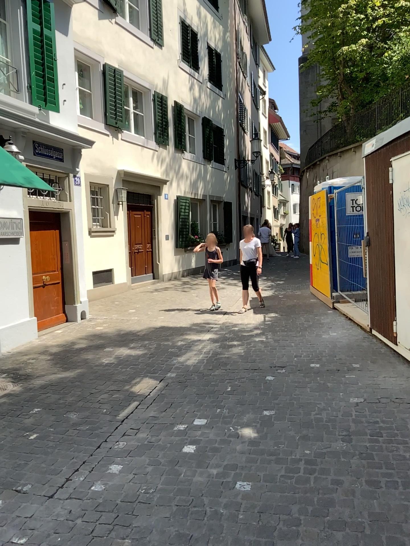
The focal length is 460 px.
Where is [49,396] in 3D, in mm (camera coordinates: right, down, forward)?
(-1492, 1194, 4340)

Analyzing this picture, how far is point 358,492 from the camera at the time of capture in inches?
102

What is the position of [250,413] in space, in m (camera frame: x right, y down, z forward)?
(0.36, 1.18, 3.77)

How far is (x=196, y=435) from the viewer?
136 inches

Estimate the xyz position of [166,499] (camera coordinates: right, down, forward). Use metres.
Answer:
(-0.23, 1.33, 2.65)

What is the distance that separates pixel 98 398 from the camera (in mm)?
4273

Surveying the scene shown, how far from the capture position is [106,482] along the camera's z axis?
9.43ft

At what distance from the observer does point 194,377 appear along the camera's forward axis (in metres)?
4.77

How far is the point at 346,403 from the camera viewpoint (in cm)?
387

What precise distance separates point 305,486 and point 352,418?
3.44ft

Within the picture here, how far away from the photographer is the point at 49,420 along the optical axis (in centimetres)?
383

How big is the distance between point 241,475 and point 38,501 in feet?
4.03

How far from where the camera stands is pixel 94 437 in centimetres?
350

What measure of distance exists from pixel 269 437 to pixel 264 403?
0.64 m

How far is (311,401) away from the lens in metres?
3.94
